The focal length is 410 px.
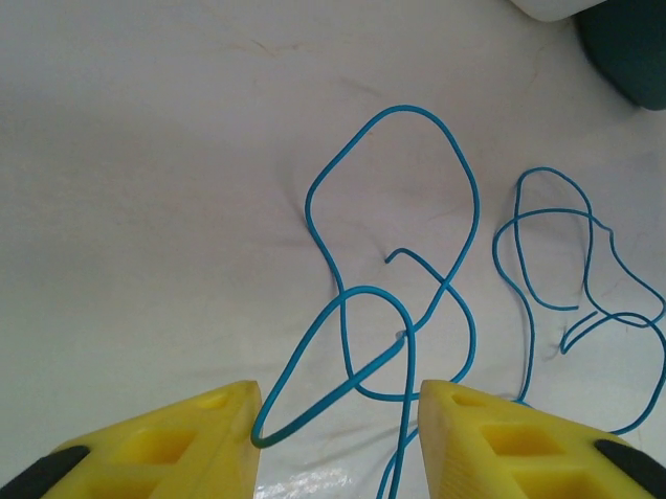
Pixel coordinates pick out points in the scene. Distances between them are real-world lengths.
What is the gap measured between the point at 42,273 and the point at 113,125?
4.3cm

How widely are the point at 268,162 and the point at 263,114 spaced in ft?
0.053

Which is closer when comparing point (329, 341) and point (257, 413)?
point (257, 413)

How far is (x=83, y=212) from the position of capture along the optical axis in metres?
0.105

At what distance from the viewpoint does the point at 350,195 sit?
0.508 feet

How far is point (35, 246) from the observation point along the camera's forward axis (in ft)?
0.323

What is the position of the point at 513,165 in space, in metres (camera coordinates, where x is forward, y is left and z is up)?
(0.220, -0.097, 0.045)

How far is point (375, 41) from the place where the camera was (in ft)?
0.551

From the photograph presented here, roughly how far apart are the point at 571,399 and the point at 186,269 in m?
0.231

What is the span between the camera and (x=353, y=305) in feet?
0.498

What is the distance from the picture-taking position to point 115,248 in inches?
4.27

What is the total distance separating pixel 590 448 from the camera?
0.200 ft

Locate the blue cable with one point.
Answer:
[408, 108]

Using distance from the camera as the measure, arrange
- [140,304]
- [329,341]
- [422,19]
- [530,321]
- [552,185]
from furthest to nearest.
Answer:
[552,185] > [530,321] > [422,19] > [329,341] > [140,304]

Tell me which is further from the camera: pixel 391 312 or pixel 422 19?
pixel 422 19

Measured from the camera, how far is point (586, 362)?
251 mm

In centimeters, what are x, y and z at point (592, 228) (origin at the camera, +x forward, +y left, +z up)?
(26.5, -16.9, 1.4)

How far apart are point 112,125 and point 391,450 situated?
145 mm
